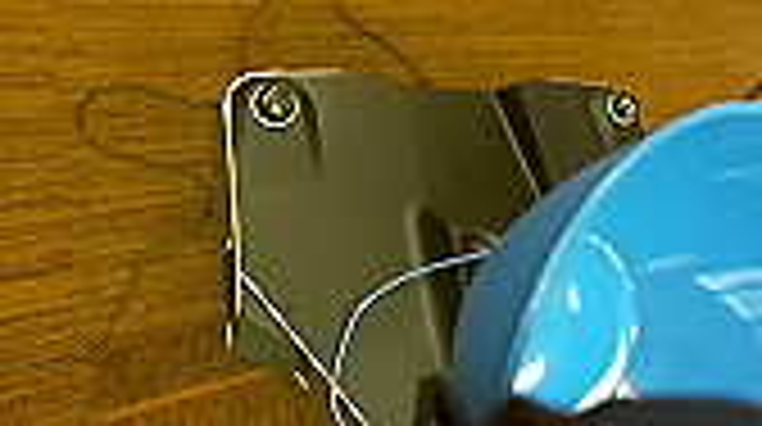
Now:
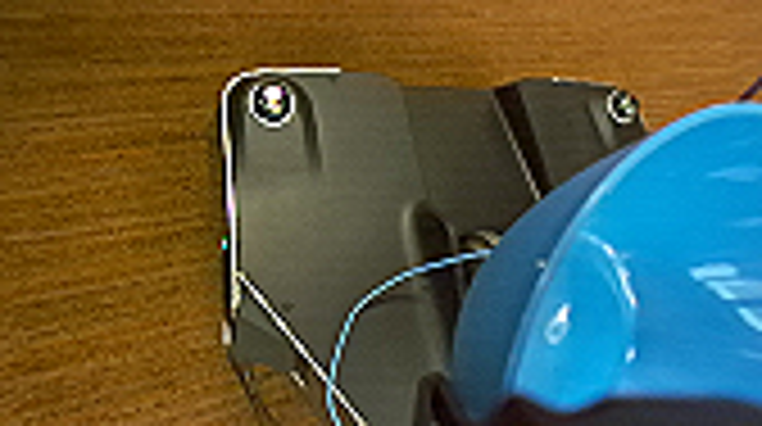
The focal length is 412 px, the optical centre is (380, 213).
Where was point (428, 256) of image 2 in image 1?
[433, 256]
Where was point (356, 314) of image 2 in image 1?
[360, 314]
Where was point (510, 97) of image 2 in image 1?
[510, 97]
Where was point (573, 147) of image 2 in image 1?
[574, 147]
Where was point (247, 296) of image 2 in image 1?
[251, 297]
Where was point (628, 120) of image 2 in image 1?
[627, 120]
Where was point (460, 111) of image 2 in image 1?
[461, 111]
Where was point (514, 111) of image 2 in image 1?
[514, 110]
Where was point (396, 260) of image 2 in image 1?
[400, 260]
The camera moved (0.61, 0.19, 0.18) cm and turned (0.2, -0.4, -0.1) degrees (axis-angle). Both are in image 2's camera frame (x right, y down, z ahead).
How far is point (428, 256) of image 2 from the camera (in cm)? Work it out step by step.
Same point in image 1: (433, 256)
Lens distortion: small
With the camera's turn undone = (433, 256) rotated by (-0.2, 0.4, 0.1) degrees = (436, 258)
Parallax in x = 436 − 428 = 8 px, too small to triangulate
Estimated depth ≈ 45.5 cm
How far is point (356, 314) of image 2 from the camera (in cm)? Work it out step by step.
Same point in image 1: (360, 314)
Lens distortion: small
With the camera's turn undone = (360, 314) rotated by (-0.2, 0.4, 0.1) degrees = (363, 315)
Parallax in x = 363 − 356 = 7 px, too small to triangulate
Estimated depth ≈ 41.6 cm
